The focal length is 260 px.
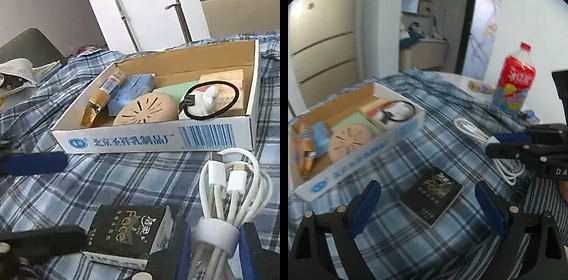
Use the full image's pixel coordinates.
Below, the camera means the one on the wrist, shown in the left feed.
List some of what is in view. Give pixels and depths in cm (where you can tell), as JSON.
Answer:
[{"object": "black box", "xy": [127, 236], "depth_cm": 17.9}, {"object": "coiled white charging cable", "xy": [233, 202]}]

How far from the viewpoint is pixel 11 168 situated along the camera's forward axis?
0.634 ft

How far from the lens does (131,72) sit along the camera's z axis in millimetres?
433

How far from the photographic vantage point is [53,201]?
281 millimetres

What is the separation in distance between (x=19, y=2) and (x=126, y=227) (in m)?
3.22

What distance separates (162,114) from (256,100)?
3.90 inches

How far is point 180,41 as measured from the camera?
173.2 centimetres

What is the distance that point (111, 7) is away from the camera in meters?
1.73

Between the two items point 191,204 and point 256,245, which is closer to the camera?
point 256,245

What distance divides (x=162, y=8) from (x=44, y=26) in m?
1.91

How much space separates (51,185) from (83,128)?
96 mm

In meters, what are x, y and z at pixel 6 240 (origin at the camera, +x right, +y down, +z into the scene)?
(-0.074, 0.049, 0.119)

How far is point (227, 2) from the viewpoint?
3.227 ft

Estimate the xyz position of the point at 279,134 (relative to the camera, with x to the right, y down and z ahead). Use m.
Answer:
(0.131, -0.007, 0.223)

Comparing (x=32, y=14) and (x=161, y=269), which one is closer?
(x=161, y=269)

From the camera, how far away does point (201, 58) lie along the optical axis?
367mm

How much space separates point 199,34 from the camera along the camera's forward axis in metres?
1.64

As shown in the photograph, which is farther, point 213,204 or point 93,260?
point 93,260
